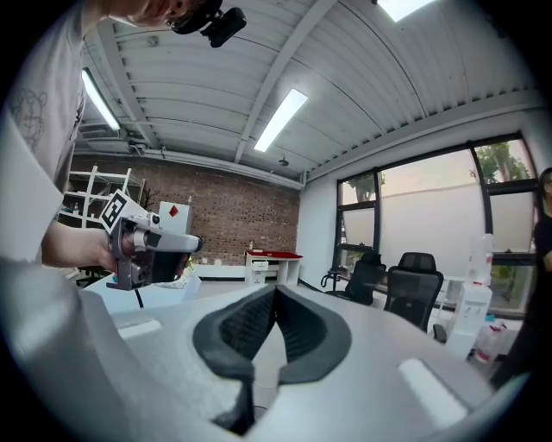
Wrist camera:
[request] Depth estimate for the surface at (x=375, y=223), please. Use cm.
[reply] 201.7 centimetres.
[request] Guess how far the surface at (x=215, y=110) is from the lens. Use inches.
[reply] 59.4 inches.
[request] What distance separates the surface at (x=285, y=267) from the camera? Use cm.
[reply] 290.9 centimetres.
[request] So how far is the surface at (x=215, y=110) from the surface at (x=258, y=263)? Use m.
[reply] 2.751 metres.
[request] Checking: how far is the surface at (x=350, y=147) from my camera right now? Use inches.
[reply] 83.1 inches.
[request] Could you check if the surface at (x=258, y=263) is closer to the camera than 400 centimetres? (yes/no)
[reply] Yes.
